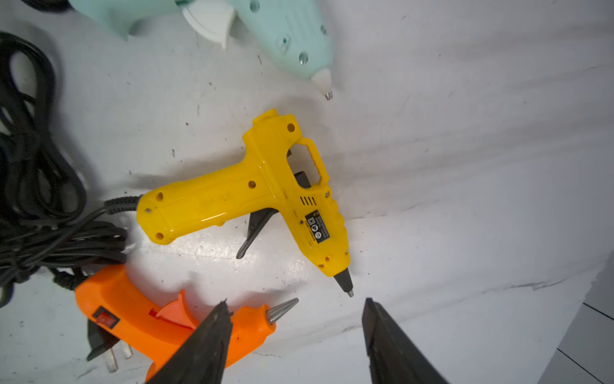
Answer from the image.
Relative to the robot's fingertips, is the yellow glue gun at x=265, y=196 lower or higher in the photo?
higher
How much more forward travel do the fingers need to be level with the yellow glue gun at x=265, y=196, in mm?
51 millimeters
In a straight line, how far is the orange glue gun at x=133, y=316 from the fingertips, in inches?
4.7 inches
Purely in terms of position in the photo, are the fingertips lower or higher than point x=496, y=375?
higher
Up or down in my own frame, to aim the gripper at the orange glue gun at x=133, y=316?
down
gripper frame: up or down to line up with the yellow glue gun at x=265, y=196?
up
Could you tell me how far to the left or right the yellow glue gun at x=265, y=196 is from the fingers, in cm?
left by 2.1 centimeters
